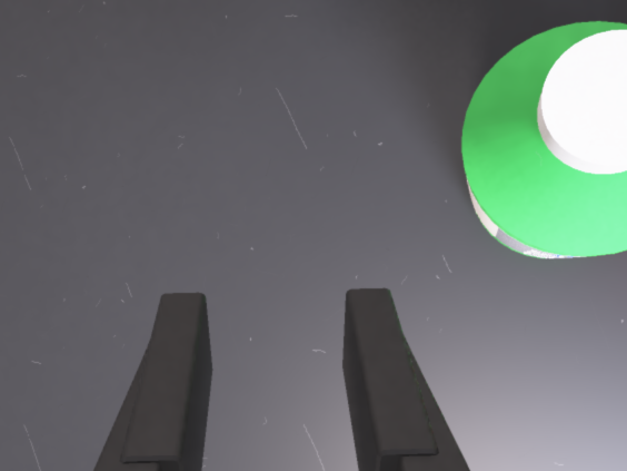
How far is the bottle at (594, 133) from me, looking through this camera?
14.0 cm from the camera.

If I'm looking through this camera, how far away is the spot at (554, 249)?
Looks like 18.3 cm.

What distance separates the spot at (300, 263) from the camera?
About 31.3 cm from the camera.

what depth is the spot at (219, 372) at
The depth is 32.2 cm.

